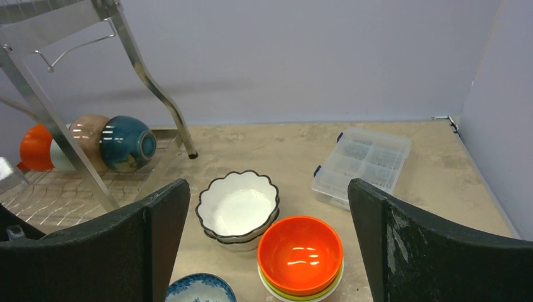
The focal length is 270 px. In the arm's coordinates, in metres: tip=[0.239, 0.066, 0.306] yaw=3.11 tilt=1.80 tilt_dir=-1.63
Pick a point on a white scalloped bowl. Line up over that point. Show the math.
White scalloped bowl: at (237, 207)
Spot straight below the gripper: below the picture
Offset right in the picture ~ -0.098 m
Offset up in the picture ~ 0.224 m
Picture right, in the arm's axes = (cos(yaw), sin(yaw)) = (cos(3.11), sin(3.11)) = (-1.000, 0.032)
Picture up, in the arm's axes = (-sin(yaw), cos(yaw)) = (-0.032, -1.000)
Move = offset right * picture right + offset up * picture up = -0.098 * (-1.000, 0.032) + 0.224 * (-0.032, -1.000) = (0.091, -0.227) m
Goal = tip + move = (0.239, 0.066) + (0.091, -0.227) = (0.330, -0.161) m
Distance to move = sqrt(0.091**2 + (-0.227)**2) = 0.245 m
Already lined up (within 0.02 m)? 0.245 >= 0.02, so no
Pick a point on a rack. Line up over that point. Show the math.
Rack: at (38, 21)
Spot straight below the gripper: below the picture
Offset right in the picture ~ -0.256 m
Offset up in the picture ~ 0.225 m
Picture right, in the arm's axes = (cos(yaw), sin(yaw)) = (cos(3.11), sin(3.11)) = (-1.000, 0.032)
Picture up, in the arm's axes = (-sin(yaw), cos(yaw)) = (-0.032, -1.000)
Move = offset right * picture right + offset up * picture up = -0.256 * (-1.000, 0.032) + 0.225 * (-0.032, -1.000) = (0.249, -0.233) m
Goal = tip + move = (0.239, 0.066) + (0.249, -0.233) = (0.488, -0.167) m
Distance to move = sqrt(0.249**2 + (-0.233)**2) = 0.341 m
Already lined up (within 0.02 m)? 0.341 >= 0.02, so no
